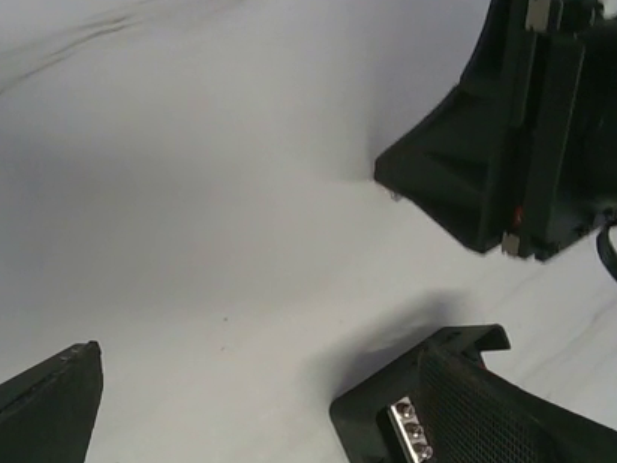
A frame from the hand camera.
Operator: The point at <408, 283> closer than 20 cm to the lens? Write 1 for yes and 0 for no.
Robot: 0
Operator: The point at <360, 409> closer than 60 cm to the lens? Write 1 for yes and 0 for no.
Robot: 1
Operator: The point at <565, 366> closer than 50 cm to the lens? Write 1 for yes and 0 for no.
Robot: 1
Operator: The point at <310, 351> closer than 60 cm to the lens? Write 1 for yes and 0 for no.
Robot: 1
